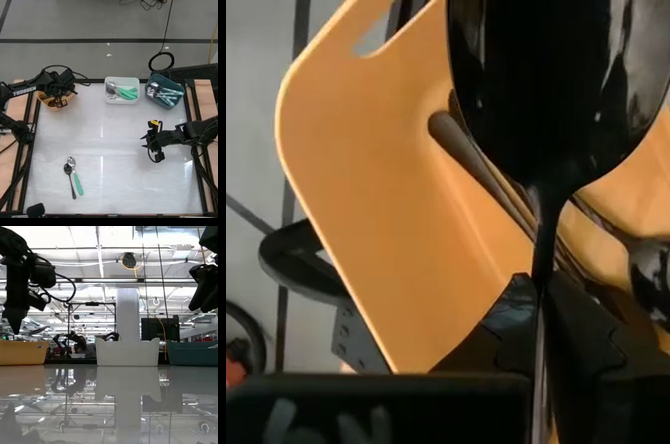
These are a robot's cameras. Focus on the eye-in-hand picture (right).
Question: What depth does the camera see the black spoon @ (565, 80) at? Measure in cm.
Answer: About 8.0 cm

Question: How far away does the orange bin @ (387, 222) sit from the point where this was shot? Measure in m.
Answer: About 0.197 m

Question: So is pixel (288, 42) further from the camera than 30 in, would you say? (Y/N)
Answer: Y

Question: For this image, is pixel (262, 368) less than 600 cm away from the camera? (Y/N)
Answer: Y

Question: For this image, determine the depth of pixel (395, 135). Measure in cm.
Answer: About 21.0 cm

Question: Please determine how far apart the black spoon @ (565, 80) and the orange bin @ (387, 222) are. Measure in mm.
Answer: About 131 mm

